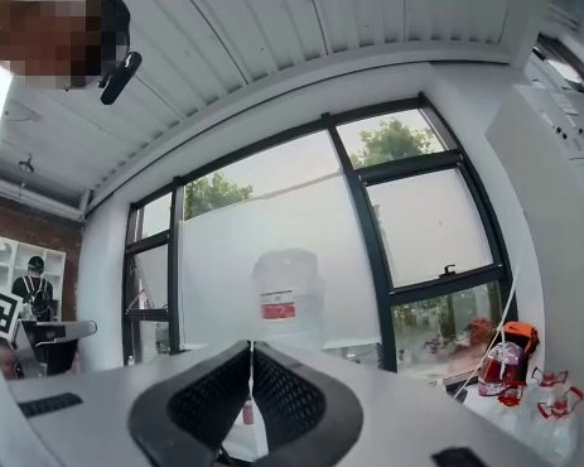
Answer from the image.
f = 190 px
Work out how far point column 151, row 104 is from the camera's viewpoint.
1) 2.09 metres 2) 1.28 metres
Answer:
2
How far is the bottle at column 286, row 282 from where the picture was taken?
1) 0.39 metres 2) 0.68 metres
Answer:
2
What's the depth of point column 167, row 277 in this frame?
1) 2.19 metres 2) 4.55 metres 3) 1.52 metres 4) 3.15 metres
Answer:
3
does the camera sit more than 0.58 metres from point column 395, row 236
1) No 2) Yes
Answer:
2
